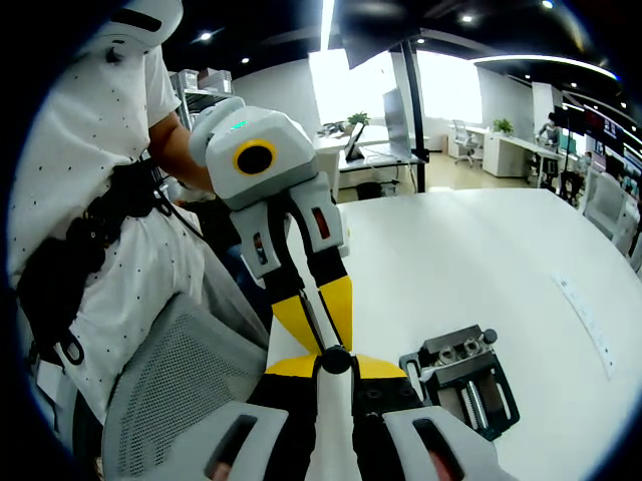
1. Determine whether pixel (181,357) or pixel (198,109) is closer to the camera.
Pixel (181,357).
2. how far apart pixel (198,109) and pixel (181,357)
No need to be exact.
Roughly 331 centimeters.
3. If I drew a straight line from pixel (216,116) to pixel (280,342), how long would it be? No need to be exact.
Roughly 30 centimeters.
